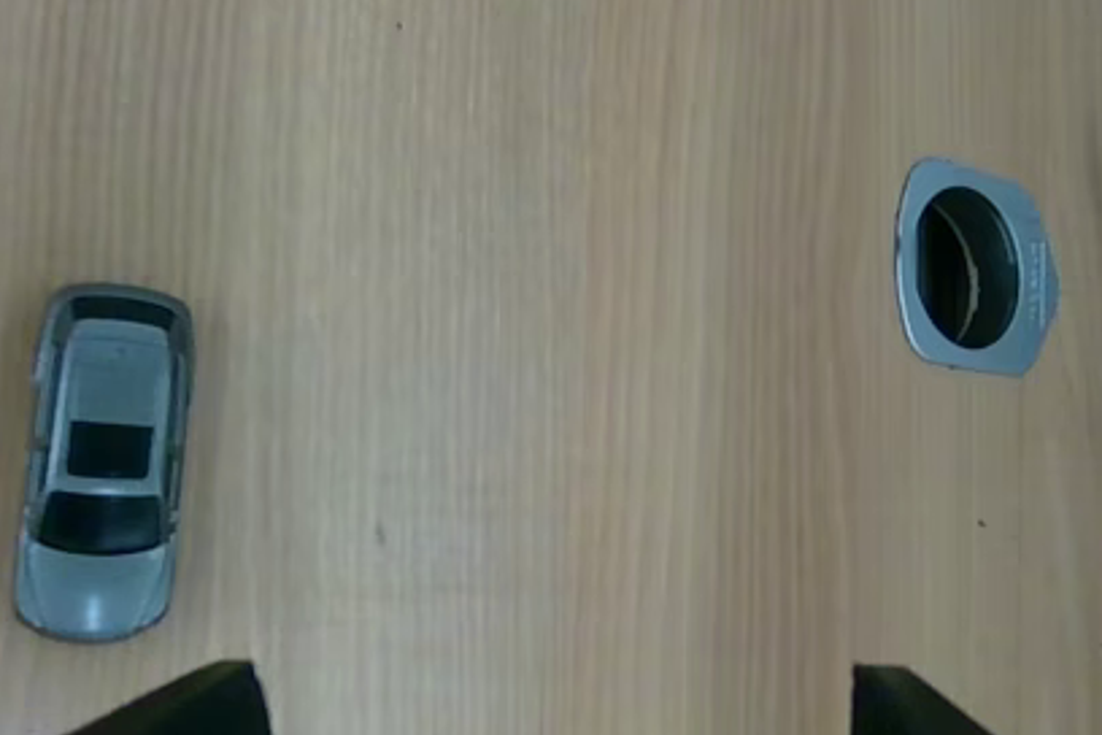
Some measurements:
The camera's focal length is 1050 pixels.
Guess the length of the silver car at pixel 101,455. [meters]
0.066 meters.
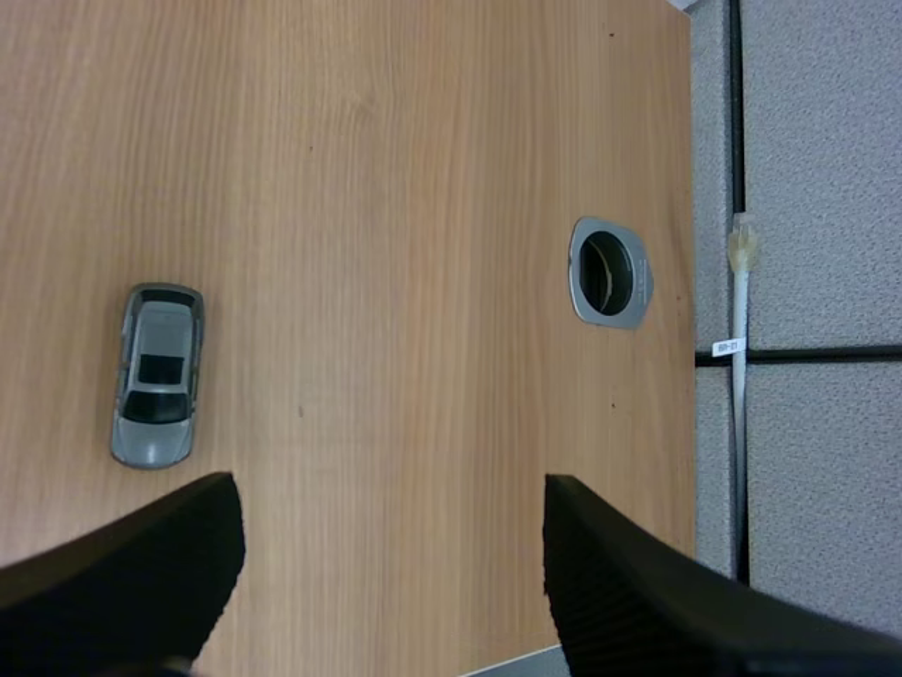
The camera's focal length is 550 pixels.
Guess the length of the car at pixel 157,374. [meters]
0.068 meters.
